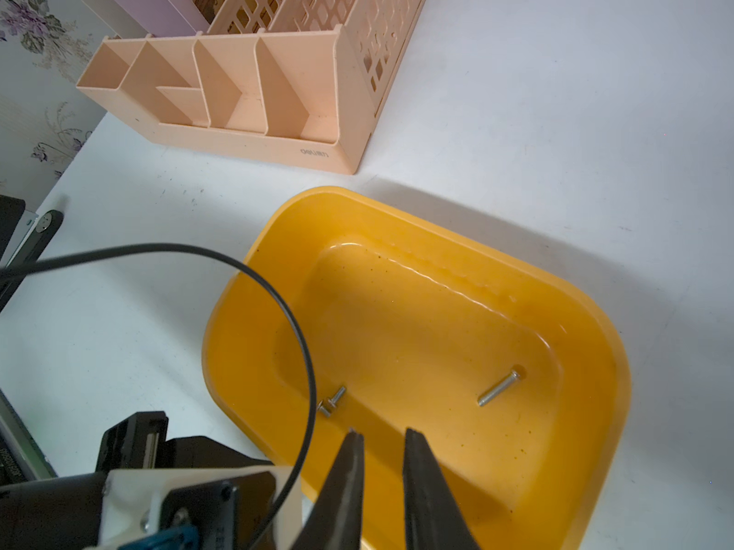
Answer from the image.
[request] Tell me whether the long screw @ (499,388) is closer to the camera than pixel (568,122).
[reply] Yes
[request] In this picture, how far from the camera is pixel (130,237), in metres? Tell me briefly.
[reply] From where the picture was taken, pixel (130,237) is about 0.389 m away.
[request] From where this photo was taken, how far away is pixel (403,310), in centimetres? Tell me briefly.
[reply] Pixel (403,310) is at a depth of 25.1 cm.
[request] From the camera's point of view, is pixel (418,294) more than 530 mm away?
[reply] No
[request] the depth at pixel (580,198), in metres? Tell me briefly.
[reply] From the viewpoint of this photo, pixel (580,198) is 0.237 m away.
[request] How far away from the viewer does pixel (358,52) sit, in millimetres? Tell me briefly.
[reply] Pixel (358,52) sits 270 mm from the camera.
